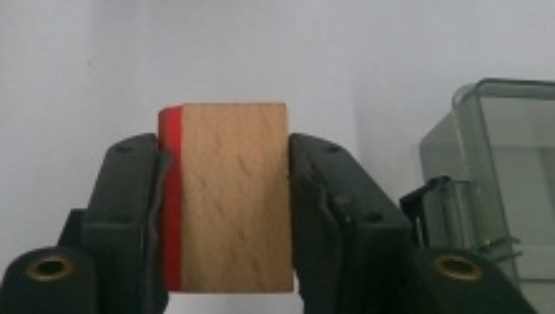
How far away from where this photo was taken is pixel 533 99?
6.99 inches

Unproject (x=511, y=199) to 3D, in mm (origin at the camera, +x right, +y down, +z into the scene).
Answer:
(79, 14, 205)

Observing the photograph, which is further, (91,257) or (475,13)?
(475,13)

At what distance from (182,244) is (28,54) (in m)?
0.140

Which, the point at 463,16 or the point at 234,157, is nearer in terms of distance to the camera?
the point at 234,157

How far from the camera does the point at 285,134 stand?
0.090 m

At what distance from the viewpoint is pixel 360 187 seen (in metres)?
0.080

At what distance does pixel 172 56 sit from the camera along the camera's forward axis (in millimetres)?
201

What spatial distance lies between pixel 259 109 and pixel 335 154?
1.4 cm

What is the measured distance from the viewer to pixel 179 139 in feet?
0.283

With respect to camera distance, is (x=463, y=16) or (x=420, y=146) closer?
(x=420, y=146)

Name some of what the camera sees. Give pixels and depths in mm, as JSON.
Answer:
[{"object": "wooden block", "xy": [229, 194], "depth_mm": 86}]

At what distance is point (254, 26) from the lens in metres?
0.212

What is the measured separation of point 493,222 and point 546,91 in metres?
0.047

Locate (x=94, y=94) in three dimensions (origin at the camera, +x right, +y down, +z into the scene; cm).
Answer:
(-6.6, -2.3, 18.9)

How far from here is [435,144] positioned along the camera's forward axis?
0.633 feet

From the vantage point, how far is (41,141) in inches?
7.01

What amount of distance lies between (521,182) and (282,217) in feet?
0.483
